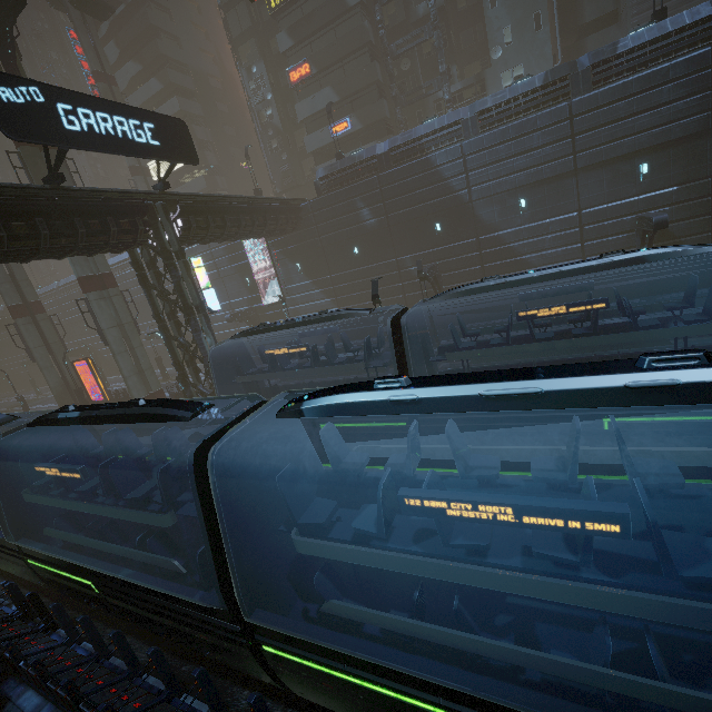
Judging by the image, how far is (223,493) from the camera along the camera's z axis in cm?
520

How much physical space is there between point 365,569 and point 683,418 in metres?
7.70

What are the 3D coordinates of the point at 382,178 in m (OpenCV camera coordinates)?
(1.88, -12.73, 25.55)

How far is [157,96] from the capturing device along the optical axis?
45000 mm

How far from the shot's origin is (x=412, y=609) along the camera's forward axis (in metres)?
4.66

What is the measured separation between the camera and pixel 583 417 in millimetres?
8859

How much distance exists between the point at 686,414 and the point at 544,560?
6.75m

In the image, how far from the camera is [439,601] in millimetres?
5633

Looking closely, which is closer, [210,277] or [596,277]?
[596,277]

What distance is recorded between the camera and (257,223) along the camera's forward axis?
24.1 metres

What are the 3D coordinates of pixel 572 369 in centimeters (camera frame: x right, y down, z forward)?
(220, 14, 362)

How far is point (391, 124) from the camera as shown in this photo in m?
34.8

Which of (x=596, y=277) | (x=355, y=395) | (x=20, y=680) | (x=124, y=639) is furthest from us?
(x=596, y=277)

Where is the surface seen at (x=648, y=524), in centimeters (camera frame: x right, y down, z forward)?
(269, 155, 328)

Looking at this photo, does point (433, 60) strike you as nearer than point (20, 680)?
No

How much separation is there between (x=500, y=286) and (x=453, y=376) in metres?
6.33

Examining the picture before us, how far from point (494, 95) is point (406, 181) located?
702 cm

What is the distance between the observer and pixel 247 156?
107 feet

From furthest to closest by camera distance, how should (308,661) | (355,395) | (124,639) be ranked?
(124,639) → (308,661) → (355,395)

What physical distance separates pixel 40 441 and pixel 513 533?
39.7 ft

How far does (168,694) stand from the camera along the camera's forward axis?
6.35 m

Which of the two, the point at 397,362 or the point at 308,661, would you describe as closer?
the point at 308,661

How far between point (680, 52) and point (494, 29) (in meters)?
17.6
